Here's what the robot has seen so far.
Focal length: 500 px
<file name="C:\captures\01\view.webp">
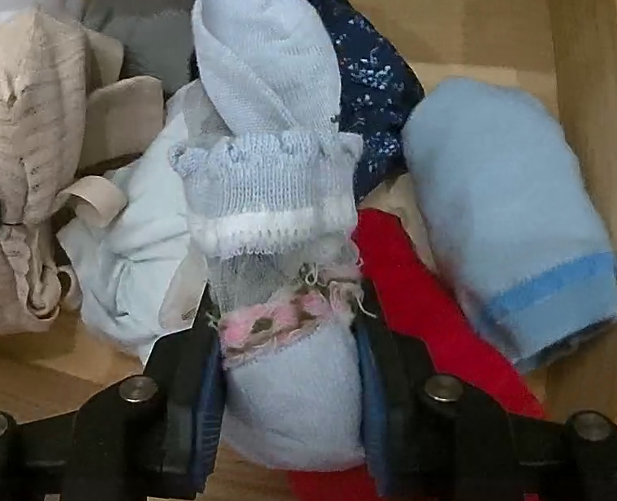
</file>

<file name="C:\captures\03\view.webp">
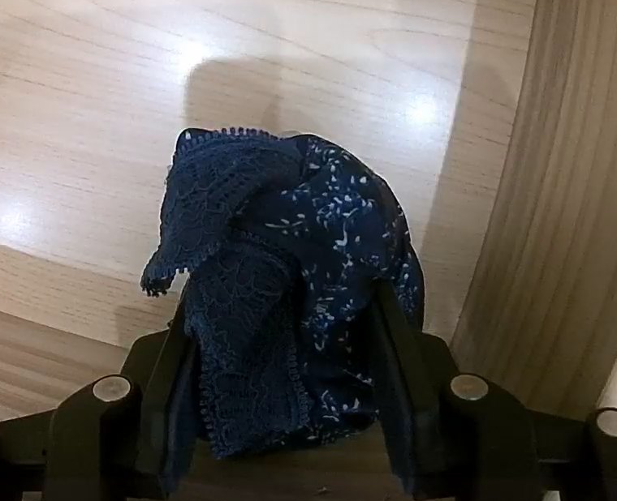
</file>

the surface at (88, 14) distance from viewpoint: 14.6 cm
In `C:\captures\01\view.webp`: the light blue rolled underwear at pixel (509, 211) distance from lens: 13.4 cm
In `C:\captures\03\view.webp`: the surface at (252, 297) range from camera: 9.3 cm
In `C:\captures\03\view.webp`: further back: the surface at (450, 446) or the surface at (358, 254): the surface at (358, 254)
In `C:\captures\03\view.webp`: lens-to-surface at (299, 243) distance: 9.6 cm
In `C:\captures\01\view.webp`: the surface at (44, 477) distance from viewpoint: 7.0 cm
